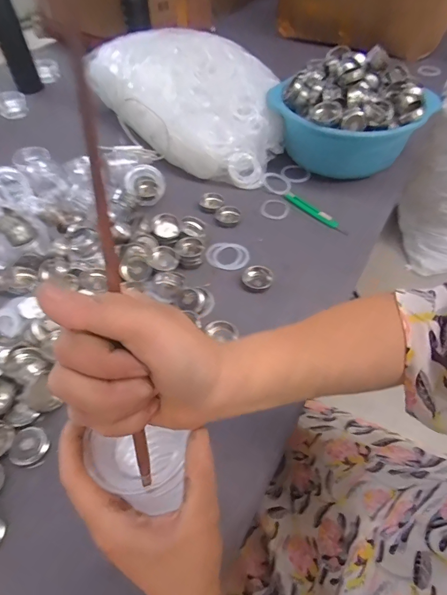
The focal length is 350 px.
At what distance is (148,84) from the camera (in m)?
0.717

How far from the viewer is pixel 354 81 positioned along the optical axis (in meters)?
0.651

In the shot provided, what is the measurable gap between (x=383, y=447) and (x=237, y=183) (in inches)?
20.51

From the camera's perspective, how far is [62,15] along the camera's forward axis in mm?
1050

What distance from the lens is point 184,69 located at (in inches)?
27.35

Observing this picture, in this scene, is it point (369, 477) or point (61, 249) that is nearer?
point (369, 477)

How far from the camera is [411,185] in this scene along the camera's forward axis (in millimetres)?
1291

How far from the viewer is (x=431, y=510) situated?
269 mm

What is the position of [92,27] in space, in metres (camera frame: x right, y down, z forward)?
(-0.375, -0.770, 1.044)

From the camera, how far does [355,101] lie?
2.072ft

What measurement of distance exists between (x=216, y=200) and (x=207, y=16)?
2.926ft

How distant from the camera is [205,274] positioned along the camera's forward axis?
570 millimetres

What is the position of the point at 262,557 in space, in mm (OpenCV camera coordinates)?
(52, 351, 463)

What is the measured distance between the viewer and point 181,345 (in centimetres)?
15.9

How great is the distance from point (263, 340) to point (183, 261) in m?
0.376

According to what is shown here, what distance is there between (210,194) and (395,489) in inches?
21.63

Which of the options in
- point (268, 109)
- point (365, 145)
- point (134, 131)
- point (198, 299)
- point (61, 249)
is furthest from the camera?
point (134, 131)

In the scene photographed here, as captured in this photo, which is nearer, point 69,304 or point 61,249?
point 69,304

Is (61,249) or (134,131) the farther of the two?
(134,131)

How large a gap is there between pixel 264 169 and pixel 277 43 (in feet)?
2.786

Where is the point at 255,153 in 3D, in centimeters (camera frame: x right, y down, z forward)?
(6.3, -28.6, 71.8)

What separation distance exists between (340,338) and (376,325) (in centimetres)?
3.2

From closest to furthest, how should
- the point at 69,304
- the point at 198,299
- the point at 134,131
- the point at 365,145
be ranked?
the point at 69,304 → the point at 198,299 → the point at 365,145 → the point at 134,131
